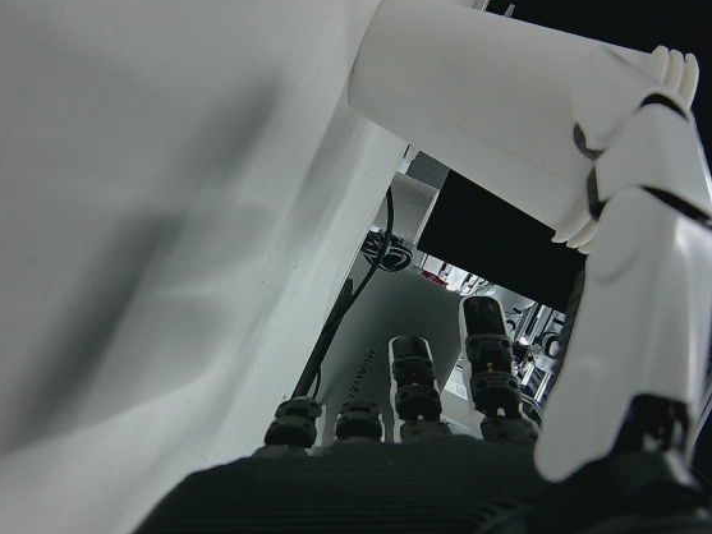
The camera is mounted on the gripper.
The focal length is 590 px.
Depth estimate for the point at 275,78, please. ~172 millimetres.
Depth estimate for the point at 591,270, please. ~87 millimetres.
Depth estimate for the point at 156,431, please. ~209 millimetres.
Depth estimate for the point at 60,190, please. ~107 millimetres.
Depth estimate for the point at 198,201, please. ~160 millimetres.
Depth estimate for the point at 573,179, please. ~214 millimetres.
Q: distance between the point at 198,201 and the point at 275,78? ~43 millimetres.
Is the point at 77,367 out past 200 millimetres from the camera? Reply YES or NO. NO.
